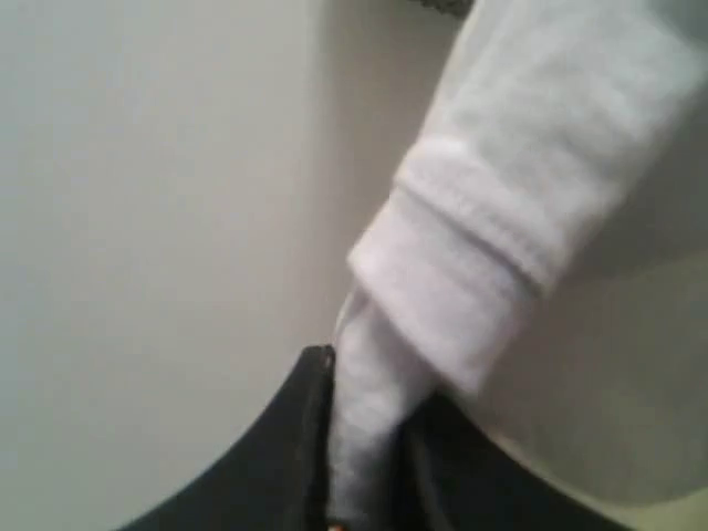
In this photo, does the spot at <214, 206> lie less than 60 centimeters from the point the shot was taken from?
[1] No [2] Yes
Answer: [2] Yes
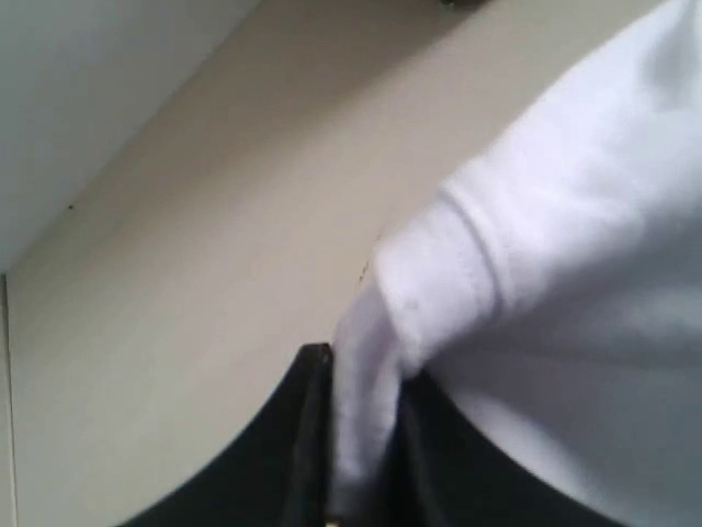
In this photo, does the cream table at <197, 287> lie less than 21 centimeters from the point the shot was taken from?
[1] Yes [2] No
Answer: [2] No
